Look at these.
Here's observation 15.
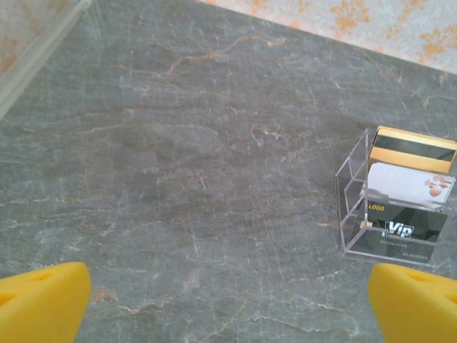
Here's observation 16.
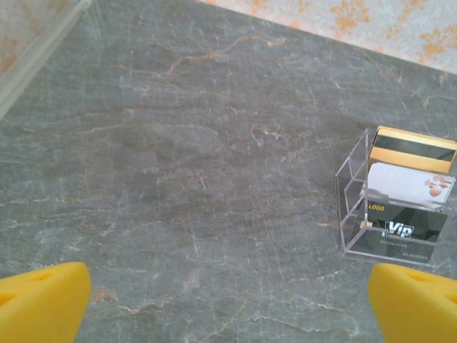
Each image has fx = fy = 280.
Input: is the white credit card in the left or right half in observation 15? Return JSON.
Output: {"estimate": "right"}
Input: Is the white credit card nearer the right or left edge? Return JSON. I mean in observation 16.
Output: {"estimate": "right"}
